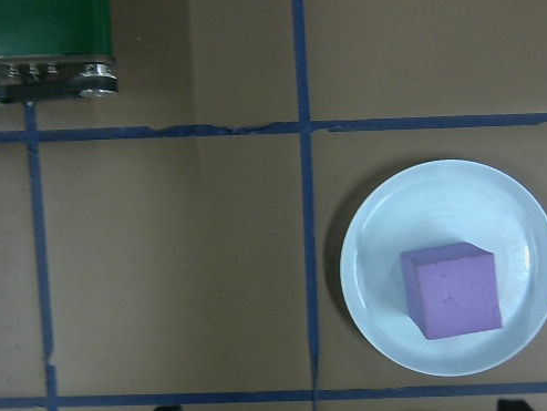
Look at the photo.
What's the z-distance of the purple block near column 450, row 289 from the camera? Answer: 394 mm
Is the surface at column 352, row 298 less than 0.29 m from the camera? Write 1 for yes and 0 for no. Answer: 0
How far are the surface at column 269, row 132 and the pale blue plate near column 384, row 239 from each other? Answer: 139 mm
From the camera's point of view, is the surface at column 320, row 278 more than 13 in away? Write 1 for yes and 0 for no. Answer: 1
